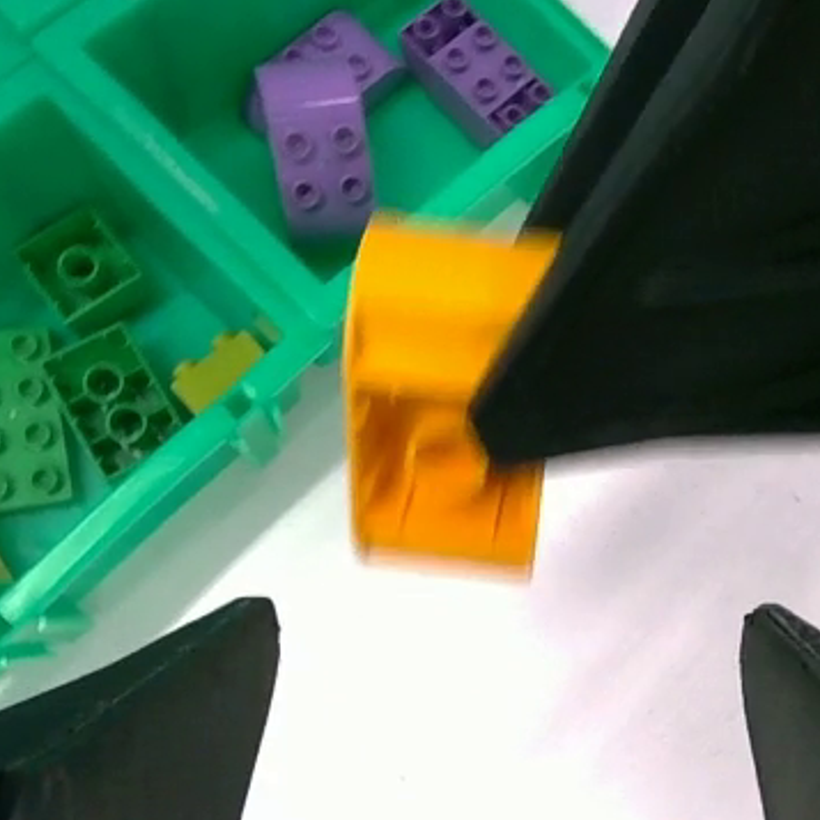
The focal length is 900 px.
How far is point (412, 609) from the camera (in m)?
0.34
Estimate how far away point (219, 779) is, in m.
0.12
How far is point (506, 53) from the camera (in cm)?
34.9
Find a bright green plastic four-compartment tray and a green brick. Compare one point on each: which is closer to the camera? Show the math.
Bright green plastic four-compartment tray: at (93, 90), depth ≈ 25.8 cm
Green brick: at (10, 412), depth ≈ 30.8 cm
Compare the depths: 25.8 < 30.8
Closer: bright green plastic four-compartment tray
